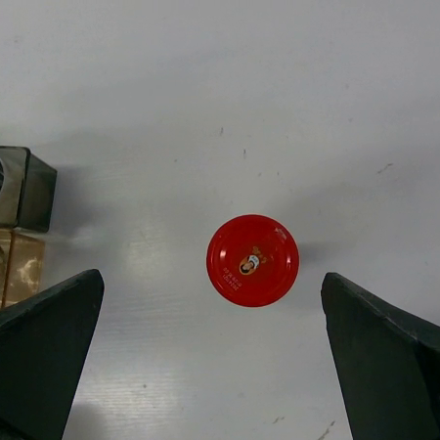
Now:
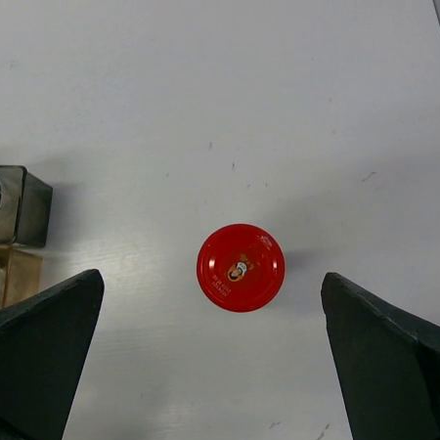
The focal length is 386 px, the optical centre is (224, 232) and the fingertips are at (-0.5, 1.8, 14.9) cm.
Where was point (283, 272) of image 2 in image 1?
[296, 267]
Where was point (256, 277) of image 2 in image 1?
[269, 271]
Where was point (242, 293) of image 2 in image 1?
[254, 288]
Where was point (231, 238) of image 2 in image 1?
[243, 229]
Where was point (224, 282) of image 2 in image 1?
[235, 275]
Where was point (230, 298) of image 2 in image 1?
[240, 292]
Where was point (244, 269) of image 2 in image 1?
[256, 263]
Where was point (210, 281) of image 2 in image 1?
[221, 273]
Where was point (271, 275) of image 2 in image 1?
[284, 269]
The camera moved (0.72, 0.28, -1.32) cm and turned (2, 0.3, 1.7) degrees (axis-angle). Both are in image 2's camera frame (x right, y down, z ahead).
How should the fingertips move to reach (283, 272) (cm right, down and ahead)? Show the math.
Match in image 1: (296, 267)
Lens distortion: small, but the shift is too small to rely on once the turn is undone
Depth ~ 28.3 cm
Right of the camera = (x - centre x) * depth / focal length = (283 - 224) * 28.3 / 386 = 4.3 cm
Down from the camera = (y - centre y) * depth / focal length = (272 - 232) * 28.3 / 386 = 2.9 cm
From the fingertips = (right, down, depth) - fingertips = (4.3, 2.9, 28.3) - (-0.5, 1.8, 14.9) = (4.8, 1.1, 13.4) cm
Between the fingers? no
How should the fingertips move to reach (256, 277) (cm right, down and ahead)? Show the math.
Match in image 1: (269, 271)
Lens distortion: small
Corrected for the turn = (269, 271) rotated by (-2, -0.3, -1.7) degrees = (268, 283)
Parallax in x = 268 - 256 = 12 px
Pixels from centre = 268 - 224 = 44 px
Depth = (focal length * move right - pixels from centre * move ahead) / parallax = (386 * 0.72 - 44 * (-1.32)) / 12 = (277.92 - (-58.08)) / 12 = 336 / 12 = 28.0 cm
Right of the camera = (x - centre x) * depth / focal length = (256 - 224) * 28.0 / 386 = 2.3 cm
Down from the camera = (y - centre y) * depth / focal length = (277 - 232) * 28.0 / 386 = 3.3 cm
From the fingertips = (right, down, depth) - fingertips = (2.3, 3.3, 28.0) - (-0.5, 1.8, 14.9) = (2.8, 1.5, 13.1) cm
Between the fingers? no
